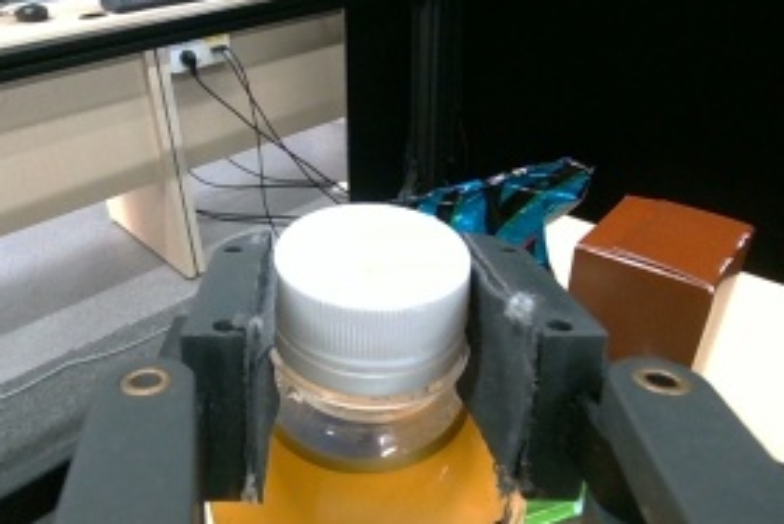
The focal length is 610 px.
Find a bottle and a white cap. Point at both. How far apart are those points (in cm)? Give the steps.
Bottle: pixel (385, 502), depth ≈ 8.8 cm
White cap: pixel (371, 259), depth ≈ 9.1 cm
Gap across the image ≈ 3.5 cm
Depth gap = 9.1 − 8.8 = 0.3 cm
Distance = √(gap across the image² + depth gap²) = √(3.5² + 0.3²) = 3.5 cm
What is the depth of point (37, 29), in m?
1.321
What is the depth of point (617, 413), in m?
0.065
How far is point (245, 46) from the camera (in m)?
1.594
